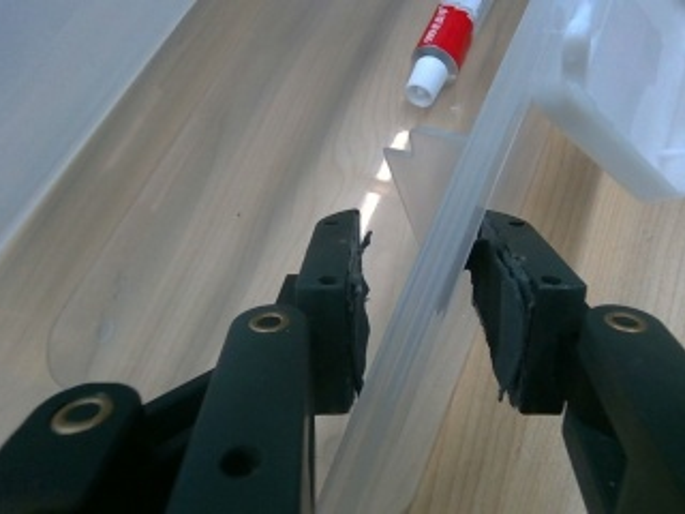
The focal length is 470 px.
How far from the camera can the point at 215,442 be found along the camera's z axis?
52mm

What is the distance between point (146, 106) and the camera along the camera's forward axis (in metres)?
0.26

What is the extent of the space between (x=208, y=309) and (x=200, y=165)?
0.08 meters

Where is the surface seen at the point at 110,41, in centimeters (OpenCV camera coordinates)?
(-13.9, -13.0, 29.3)

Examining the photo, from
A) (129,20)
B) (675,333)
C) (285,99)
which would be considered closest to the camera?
(675,333)

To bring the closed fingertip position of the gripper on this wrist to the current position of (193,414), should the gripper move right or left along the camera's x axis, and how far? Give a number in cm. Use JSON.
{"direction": "left", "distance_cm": 4.1}

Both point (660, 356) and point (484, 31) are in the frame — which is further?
point (484, 31)

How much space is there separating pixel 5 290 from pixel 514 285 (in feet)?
0.83

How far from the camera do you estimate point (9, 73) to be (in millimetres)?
287

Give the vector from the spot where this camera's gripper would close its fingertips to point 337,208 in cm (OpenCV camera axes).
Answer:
(-2.2, -2.3, 9.2)

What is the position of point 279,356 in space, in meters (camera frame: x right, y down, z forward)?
(-0.009, 0.014, 0.066)

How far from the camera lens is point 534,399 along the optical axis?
75 mm

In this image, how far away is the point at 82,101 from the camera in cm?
28.0

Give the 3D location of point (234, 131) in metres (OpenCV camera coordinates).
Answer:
(-0.053, -0.062, 0.237)

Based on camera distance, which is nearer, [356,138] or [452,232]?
[452,232]

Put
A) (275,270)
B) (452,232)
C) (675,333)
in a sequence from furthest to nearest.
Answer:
(275,270) → (675,333) → (452,232)

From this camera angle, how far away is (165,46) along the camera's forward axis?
0.28m

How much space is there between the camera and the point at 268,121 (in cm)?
23.3

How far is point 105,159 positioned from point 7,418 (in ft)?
0.42

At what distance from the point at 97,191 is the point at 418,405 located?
0.19 metres

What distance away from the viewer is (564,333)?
0.231 ft

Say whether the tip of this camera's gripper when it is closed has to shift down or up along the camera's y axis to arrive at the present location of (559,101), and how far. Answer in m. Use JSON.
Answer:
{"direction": "up", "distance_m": 0.035}

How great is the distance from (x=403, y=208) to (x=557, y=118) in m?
0.10

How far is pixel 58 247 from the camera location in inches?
9.45

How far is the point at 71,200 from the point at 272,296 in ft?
0.43

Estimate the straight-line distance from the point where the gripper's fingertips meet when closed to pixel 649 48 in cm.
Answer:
8.4

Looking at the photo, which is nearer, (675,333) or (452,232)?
(452,232)
